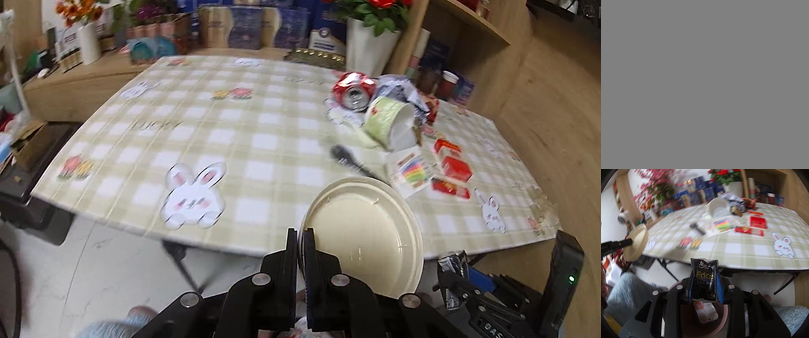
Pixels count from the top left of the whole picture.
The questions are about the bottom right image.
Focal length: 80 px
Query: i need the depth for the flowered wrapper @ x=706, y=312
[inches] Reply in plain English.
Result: The distance between the lens and the flowered wrapper @ x=706, y=312 is 14.4 inches.
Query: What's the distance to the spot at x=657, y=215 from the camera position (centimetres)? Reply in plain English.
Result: The spot at x=657, y=215 appears at a camera distance of 108.3 centimetres.
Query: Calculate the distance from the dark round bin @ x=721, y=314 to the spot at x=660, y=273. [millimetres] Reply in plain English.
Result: Measured in 3D, the distance from the dark round bin @ x=721, y=314 to the spot at x=660, y=273 is 809 millimetres.
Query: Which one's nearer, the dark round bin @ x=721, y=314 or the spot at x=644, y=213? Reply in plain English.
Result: Looking at the dark round bin @ x=721, y=314 and the spot at x=644, y=213, the camera sits closer to the dark round bin @ x=721, y=314.
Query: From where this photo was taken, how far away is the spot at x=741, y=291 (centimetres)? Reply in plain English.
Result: Seen from the camera, the spot at x=741, y=291 lies at a depth of 6.5 centimetres.
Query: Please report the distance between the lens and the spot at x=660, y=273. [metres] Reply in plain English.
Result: The spot at x=660, y=273 is at a depth of 0.839 metres.
